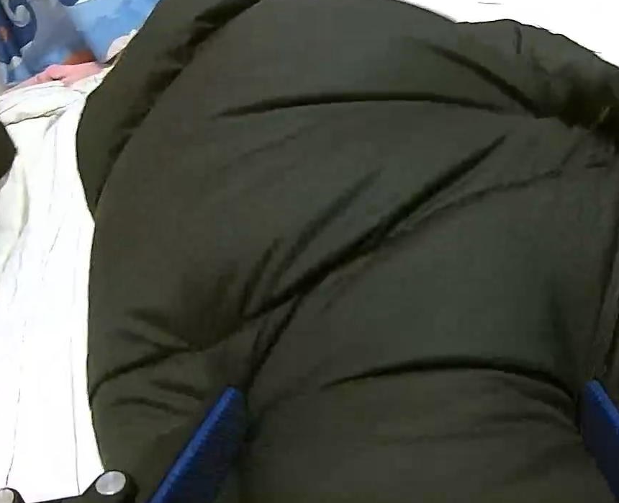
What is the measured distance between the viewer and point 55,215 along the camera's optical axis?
0.578 metres

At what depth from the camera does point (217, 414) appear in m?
0.102

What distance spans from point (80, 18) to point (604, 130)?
1045 mm

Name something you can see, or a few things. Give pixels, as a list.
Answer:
- black puffer jacket (412,194)
- white bed sheet (24,351)

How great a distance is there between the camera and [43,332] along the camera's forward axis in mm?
399

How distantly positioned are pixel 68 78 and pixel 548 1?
3.169 feet

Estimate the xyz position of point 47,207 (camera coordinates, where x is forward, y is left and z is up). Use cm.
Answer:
(61.5, 42.4, 7.2)

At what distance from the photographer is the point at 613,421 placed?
7.8 cm

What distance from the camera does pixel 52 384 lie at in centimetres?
34.1

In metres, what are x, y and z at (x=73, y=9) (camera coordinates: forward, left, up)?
(0.792, 0.566, 0.531)

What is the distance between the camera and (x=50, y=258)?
1.627 feet

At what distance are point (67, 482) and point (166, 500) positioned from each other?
0.275 m

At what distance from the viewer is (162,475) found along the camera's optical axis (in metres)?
0.081

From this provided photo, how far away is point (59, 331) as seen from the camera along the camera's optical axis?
384 mm
